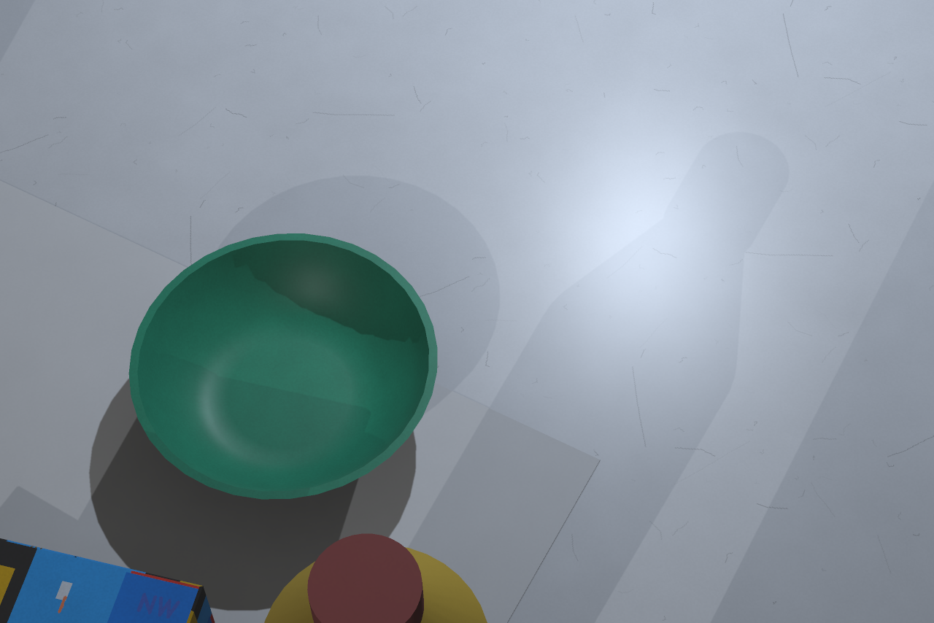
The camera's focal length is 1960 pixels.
Seen from the camera, the bowl at 283,366 lies at a depth of 70.9 centimetres.
Relative to the camera, the spot at pixel 278,588 sits at a depth of 66.7 centimetres.
The bowl at 283,366 and the spot at pixel 136,524 are 7.8 centimetres apart.
The image puts the spot at pixel 792,292 at a depth of 72.7 centimetres.
distance from the spot at pixel 278,588 to the spot at pixel 897,6 is roughly 35.0 centimetres
The spot at pixel 264,430 appears at a camera distance of 69.5 centimetres.
Measured from the camera, the spot at pixel 158,522 is 68.1 centimetres away.
